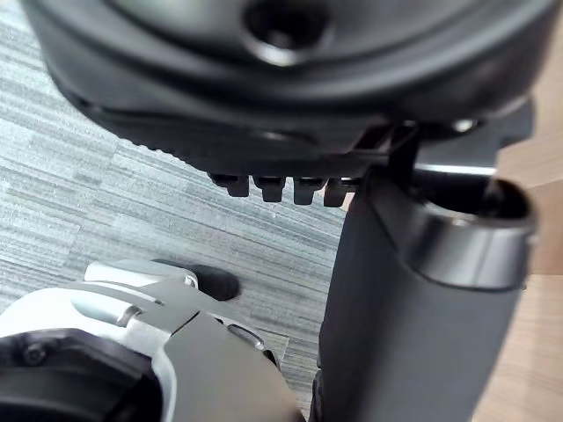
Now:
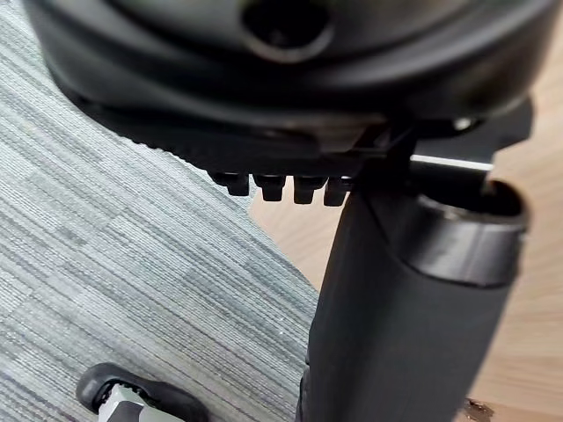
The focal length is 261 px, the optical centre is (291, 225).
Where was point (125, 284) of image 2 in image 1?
[144, 206]
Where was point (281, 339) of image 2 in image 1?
[277, 220]
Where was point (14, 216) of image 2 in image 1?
[37, 175]
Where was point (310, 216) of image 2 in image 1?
hidden
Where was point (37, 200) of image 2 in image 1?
[48, 158]
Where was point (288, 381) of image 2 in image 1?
[290, 247]
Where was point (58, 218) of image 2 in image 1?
[70, 168]
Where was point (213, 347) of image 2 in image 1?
[226, 236]
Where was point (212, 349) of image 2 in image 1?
[226, 237]
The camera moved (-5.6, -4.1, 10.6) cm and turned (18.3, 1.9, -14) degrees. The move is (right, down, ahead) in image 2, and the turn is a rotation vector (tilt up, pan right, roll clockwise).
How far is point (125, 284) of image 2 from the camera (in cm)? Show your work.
Match in image 1: (144, 206)
Lens distortion: small
With the camera's turn undone = (144, 206) rotated by (-18.3, -1.9, 14) degrees = (130, 253)
Shift in y = 253 − 284 = -31 px
Pixels from centre = 253 − 225 = 28 px
Depth = (focal length × move down − pixels from centre × move ahead) / shift = (261 × (-4.1) − 28 × 10.6) / (-31) = (-1070.1 − 296.8) / (-31) = -1366.9 / (-31) = 44.1 cm
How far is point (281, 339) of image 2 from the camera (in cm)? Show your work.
Match in image 1: (277, 220)
Lens distortion: small
With the camera's turn undone = (277, 220) rotated by (-18.3, -1.9, 14) degrees = (259, 300)
Shift in y = 300 − 339 = -39 px
Pixels from centre = 300 − 225 = 75 px
Depth = (focal length × move down − pixels from centre × move ahead) / shift = (261 × (-4.1) − 75 × 10.6) / (-39) = (-1070.1 − 795) / (-39) = -1865.1 / (-39) = 47.8 cm
